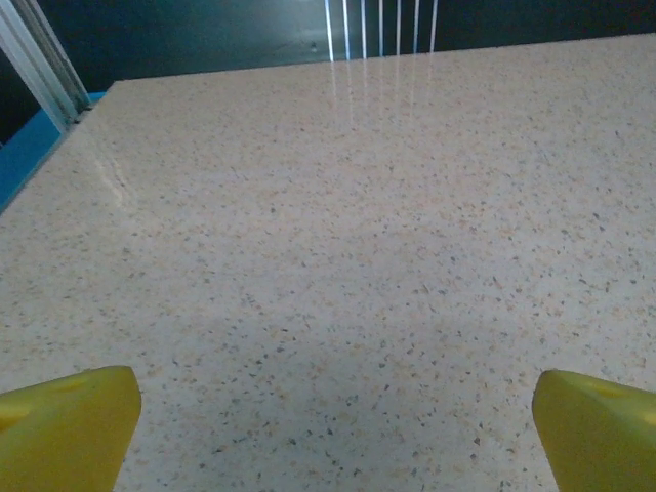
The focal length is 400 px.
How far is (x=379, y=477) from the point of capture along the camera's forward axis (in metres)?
0.16

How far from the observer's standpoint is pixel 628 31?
41.8cm

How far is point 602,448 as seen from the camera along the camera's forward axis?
0.238 feet

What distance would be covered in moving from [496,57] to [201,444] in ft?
1.43

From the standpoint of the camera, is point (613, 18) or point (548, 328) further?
point (613, 18)

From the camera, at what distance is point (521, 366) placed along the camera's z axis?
19.0 cm

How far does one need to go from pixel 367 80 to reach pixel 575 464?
0.39 m

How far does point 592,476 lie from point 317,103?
36.4 centimetres

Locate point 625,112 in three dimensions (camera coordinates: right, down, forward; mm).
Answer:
(244, -109, 324)

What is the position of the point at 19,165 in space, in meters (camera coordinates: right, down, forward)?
(-0.295, -0.077, 0.378)

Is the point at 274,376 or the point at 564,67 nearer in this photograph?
the point at 274,376

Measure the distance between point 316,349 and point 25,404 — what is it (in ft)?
0.48

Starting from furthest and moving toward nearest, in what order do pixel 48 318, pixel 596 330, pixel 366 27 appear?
pixel 366 27 > pixel 48 318 > pixel 596 330

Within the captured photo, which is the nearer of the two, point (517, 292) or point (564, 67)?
point (517, 292)

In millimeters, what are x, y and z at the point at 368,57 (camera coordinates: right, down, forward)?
(45, -210, 445)

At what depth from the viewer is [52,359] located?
0.716 ft

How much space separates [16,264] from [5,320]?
4.9 centimetres

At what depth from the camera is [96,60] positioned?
1.503ft

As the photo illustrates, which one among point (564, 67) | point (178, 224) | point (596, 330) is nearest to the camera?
point (596, 330)

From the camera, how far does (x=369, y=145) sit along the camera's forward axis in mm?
327

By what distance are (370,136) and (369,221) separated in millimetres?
103

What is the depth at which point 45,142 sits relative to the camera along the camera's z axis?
412mm

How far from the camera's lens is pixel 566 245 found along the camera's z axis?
236 millimetres
